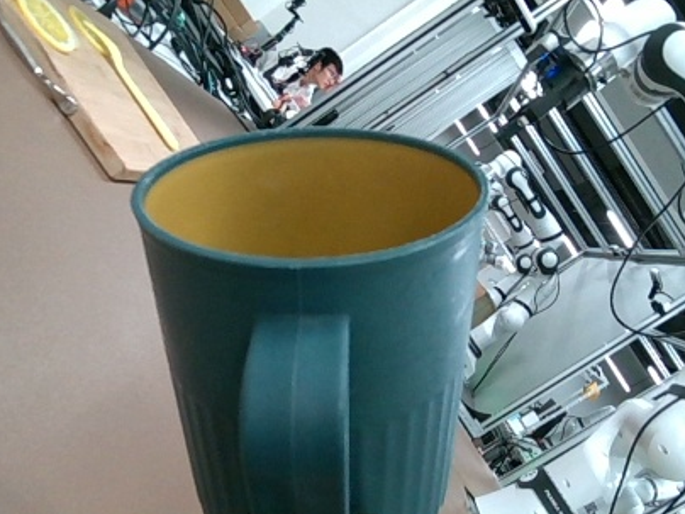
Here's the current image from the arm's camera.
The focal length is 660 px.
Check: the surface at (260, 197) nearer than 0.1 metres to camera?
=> no
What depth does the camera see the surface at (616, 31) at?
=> 111 centimetres
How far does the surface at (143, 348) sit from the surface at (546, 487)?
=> 88 centimetres
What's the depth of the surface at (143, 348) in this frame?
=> 42 centimetres
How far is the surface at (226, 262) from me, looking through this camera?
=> 12 centimetres
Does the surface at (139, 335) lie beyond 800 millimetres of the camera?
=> no
